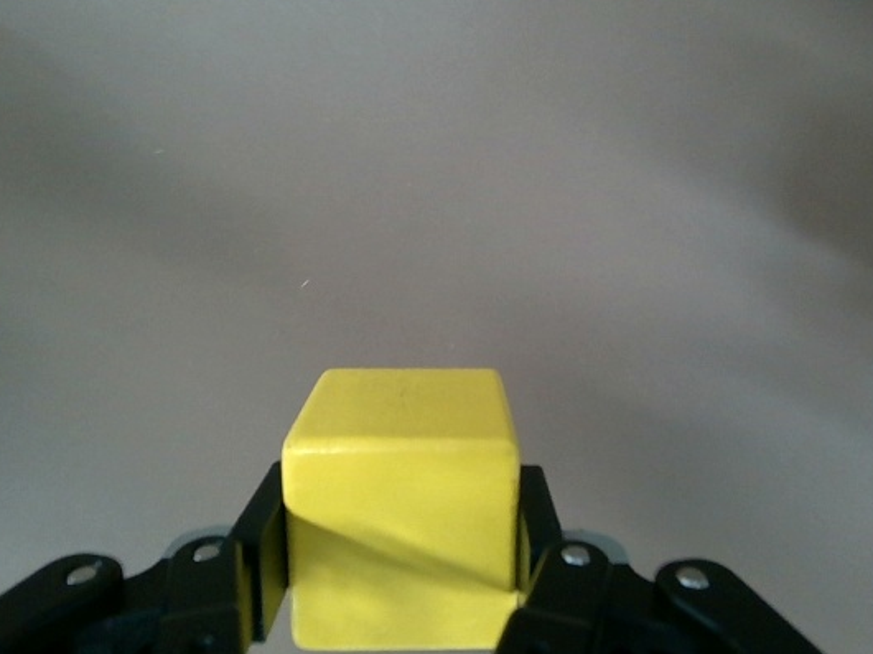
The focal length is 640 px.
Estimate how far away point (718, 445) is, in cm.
44.8
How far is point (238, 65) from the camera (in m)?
0.409
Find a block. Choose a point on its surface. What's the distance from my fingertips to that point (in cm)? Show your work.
Where the fingertips would meet: pixel (411, 499), depth ≈ 16.4 cm
Block: pixel (402, 480), depth ≈ 13.5 cm
Ahead = object depth - fingertip depth = 13.5 - 16.4 = -2.9 cm
Right of the fingertips ≈ 0.0 cm
Down from the fingertips ≈ -1.5 cm
Straight-line distance = √(ahead² + right² + down²) = √((-2.9)² + 0.0² + (-1.5)²) = 3.3 cm
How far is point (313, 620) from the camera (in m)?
0.140
